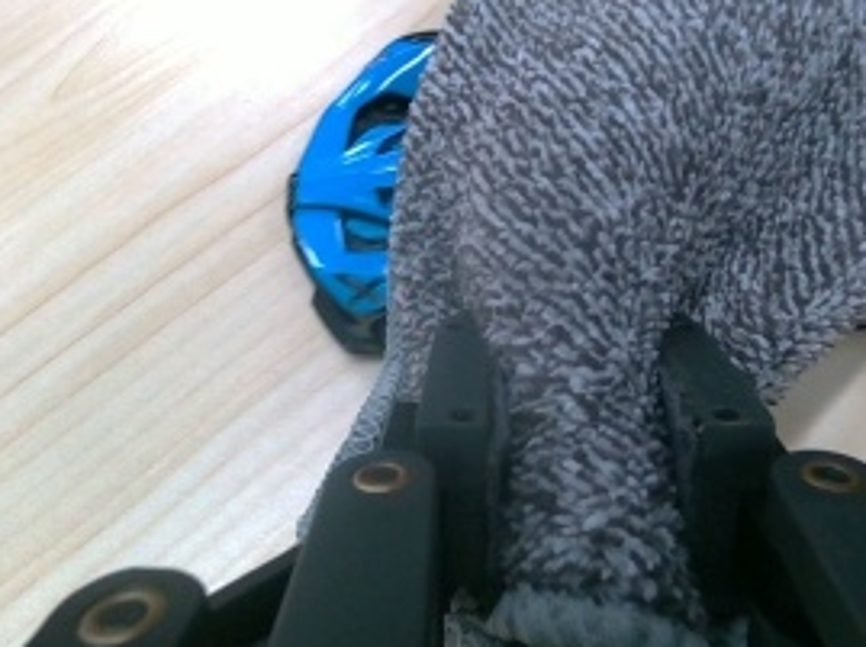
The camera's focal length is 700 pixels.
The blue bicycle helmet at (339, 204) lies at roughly 144mm from the camera.
